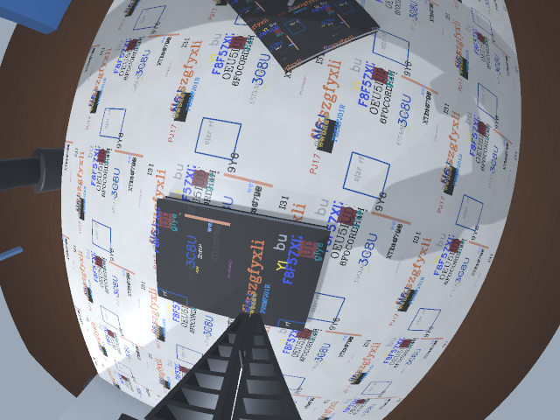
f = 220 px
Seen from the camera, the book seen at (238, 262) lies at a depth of 24.5 centimeters.
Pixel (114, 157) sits 25.1 centimeters from the camera.
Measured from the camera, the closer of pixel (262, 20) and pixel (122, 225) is pixel (262, 20).
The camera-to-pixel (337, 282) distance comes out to 26.4 centimeters.
